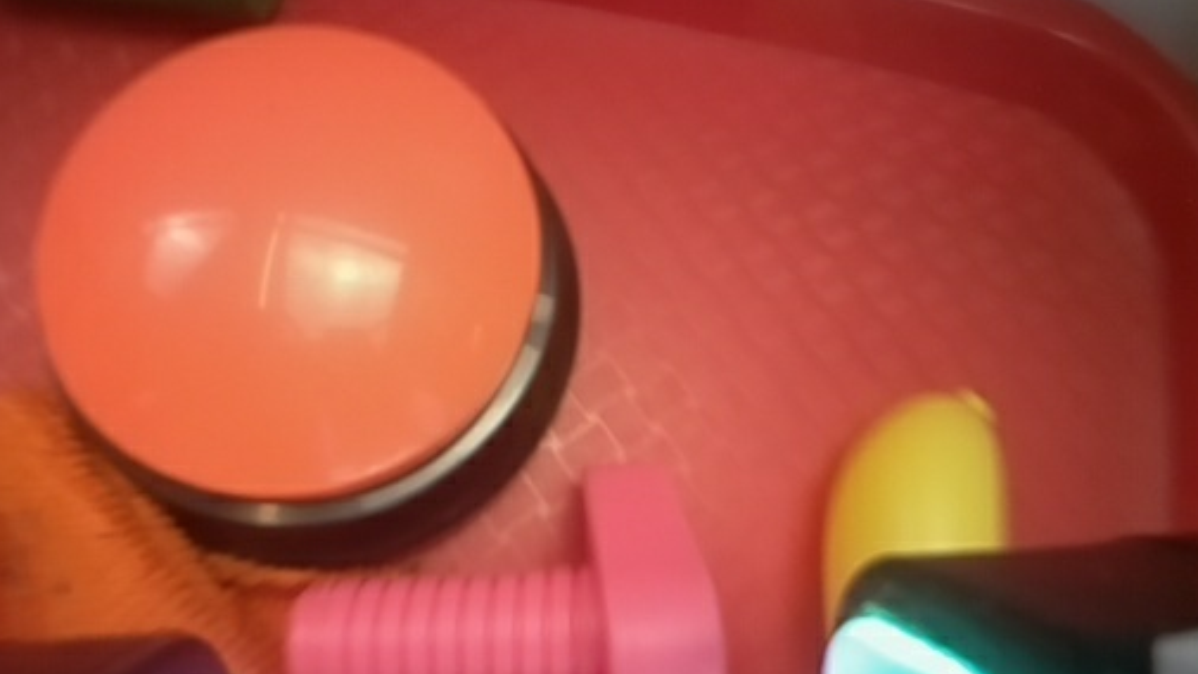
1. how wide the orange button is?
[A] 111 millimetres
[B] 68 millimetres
B
